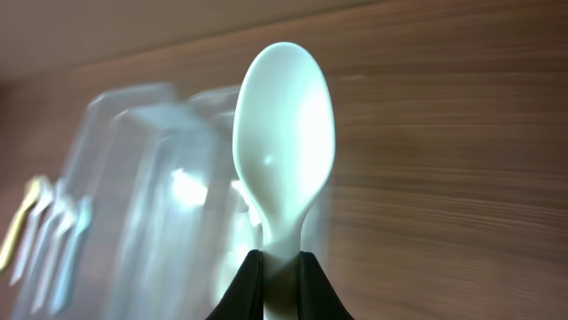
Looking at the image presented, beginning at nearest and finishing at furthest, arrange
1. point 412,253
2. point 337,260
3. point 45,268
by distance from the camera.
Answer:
point 412,253, point 337,260, point 45,268

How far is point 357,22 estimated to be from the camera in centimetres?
35.6

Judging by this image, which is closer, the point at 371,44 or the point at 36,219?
the point at 371,44

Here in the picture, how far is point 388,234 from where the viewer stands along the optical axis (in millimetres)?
262

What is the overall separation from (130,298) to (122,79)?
0.37 m

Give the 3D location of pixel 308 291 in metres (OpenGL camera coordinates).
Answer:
(0.006, -0.031, -0.066)

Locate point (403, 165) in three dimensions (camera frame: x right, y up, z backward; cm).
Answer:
(11.8, -0.7, -27.8)

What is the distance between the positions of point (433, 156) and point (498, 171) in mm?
52

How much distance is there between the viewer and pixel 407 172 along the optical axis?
0.27 m

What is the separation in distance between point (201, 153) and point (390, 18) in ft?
0.94

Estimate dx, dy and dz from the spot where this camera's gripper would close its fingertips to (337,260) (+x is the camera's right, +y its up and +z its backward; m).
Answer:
(0.053, -0.061, -0.177)

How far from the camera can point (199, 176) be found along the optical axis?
1.217 feet

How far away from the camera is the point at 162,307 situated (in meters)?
0.33

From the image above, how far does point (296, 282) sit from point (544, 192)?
0.821 ft

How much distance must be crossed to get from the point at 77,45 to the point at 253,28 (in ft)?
1.25

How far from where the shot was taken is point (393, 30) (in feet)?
1.09

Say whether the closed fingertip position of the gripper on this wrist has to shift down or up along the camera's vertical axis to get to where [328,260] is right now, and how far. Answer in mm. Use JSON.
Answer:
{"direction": "down", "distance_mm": 62}

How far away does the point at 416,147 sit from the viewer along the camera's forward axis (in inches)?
10.98

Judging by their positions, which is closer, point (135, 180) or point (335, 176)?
point (335, 176)

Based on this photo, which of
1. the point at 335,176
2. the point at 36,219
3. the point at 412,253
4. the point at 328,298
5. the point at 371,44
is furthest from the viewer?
the point at 36,219

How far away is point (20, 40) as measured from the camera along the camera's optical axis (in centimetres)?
57.2

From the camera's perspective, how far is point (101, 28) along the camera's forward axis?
496 millimetres

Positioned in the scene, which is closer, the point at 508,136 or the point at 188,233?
the point at 508,136

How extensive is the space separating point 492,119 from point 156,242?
0.39 metres

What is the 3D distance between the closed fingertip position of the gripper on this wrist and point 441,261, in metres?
0.20

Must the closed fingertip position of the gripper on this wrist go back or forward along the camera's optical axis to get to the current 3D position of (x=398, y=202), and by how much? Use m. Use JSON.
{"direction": "forward", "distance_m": 0.174}

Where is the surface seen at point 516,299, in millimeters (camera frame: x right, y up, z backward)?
(177, -105, -214)
